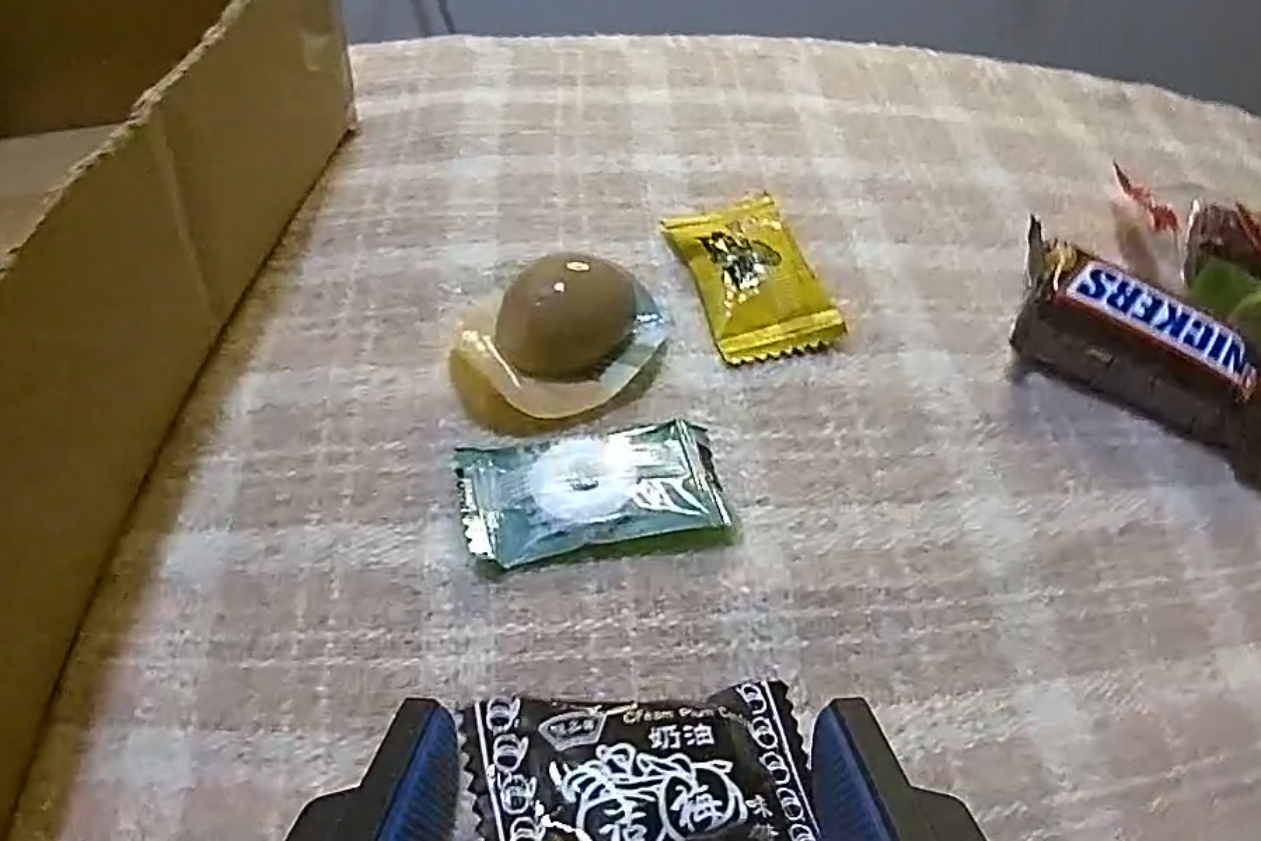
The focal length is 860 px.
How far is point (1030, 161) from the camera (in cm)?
23.3
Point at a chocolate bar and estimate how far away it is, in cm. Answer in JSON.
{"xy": [1099, 327], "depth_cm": 16.3}
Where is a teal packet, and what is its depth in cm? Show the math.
Position in the image: (530, 505)
Endpoints: (460, 511), (717, 478)
Span in pixels = √((717 − 460)² + (511 − 478)²) = 259 px
Actual span ≈ 4.5 cm
Distance from the camera = focal length × actual span / span in pixels = 860 × 4.5 / 259 = 14.9 cm
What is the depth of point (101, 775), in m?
0.11
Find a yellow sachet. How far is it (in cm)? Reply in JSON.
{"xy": [764, 296], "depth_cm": 17.6}
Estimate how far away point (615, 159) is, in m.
0.21
